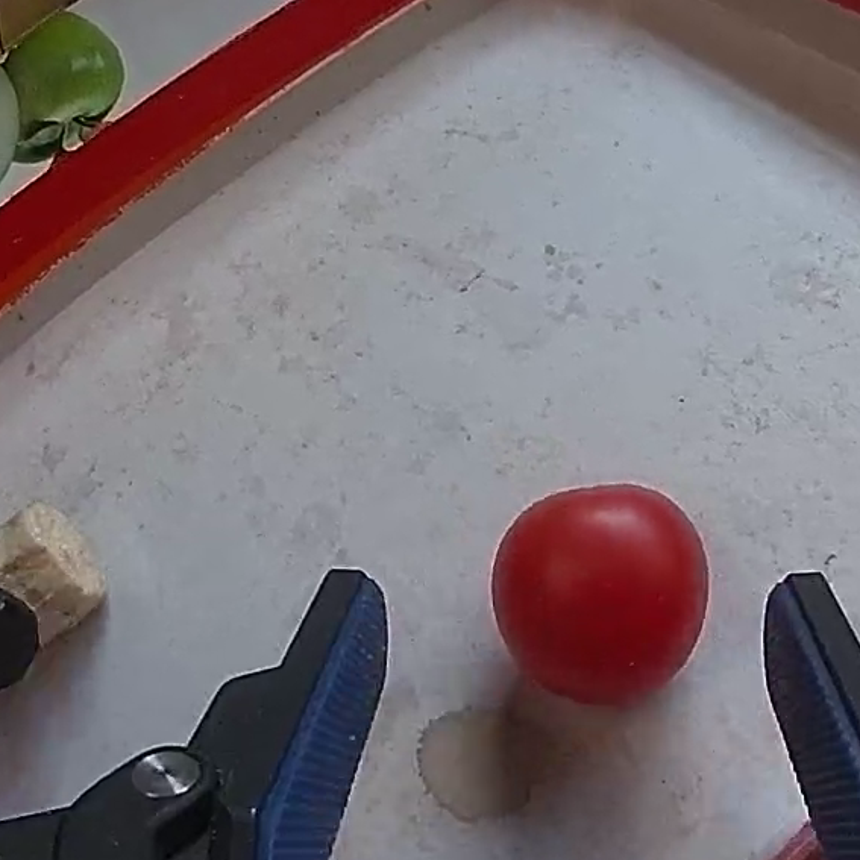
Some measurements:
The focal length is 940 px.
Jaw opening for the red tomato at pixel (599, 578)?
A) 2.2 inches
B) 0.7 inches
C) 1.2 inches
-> C) 1.2 inches
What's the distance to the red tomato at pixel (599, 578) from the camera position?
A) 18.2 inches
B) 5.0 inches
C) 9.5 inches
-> B) 5.0 inches
